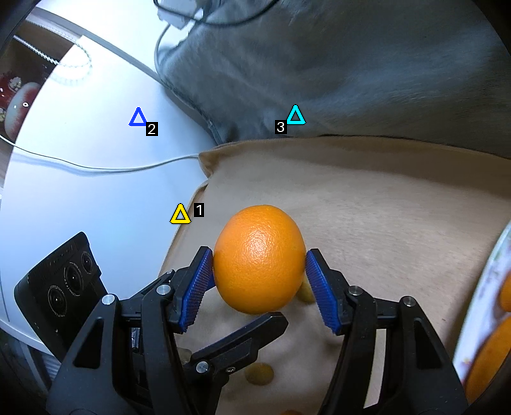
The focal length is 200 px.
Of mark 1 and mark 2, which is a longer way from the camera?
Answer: mark 1
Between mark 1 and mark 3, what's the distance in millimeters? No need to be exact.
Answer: approx. 270 millimetres
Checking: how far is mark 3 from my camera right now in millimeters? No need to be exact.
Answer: approx. 185 millimetres
